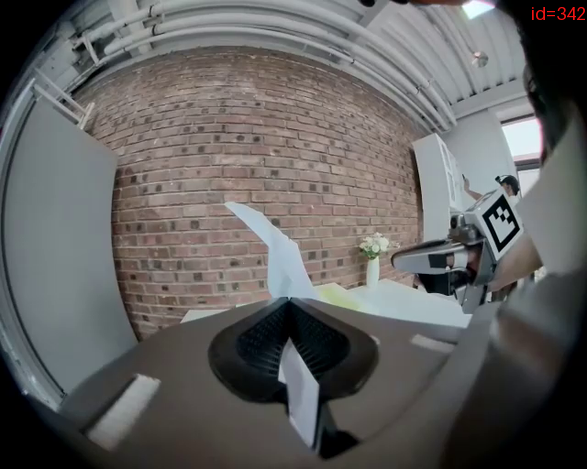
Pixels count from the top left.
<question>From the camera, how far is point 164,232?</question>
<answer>Approximately 48.7 cm.</answer>
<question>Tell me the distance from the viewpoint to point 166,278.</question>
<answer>Approximately 49.0 cm.</answer>
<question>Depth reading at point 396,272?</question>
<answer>Approximately 95.9 cm.</answer>
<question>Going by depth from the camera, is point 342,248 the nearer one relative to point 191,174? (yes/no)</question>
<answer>No.</answer>
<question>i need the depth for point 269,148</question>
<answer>Approximately 62.3 cm.</answer>
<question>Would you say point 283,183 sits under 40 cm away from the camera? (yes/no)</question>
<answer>No.</answer>
